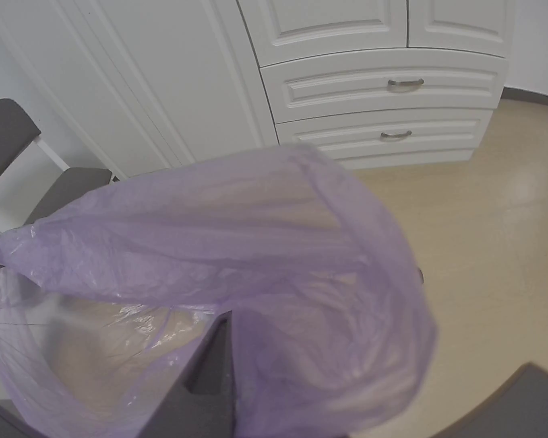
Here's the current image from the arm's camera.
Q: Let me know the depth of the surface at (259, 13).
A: 13.8 inches
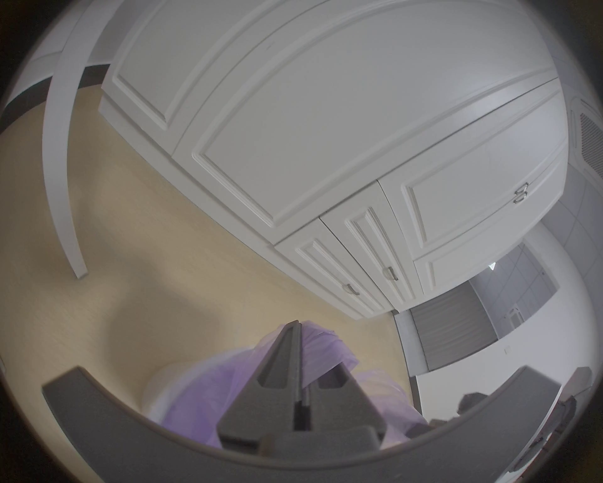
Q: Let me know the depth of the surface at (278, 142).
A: 12.7 inches
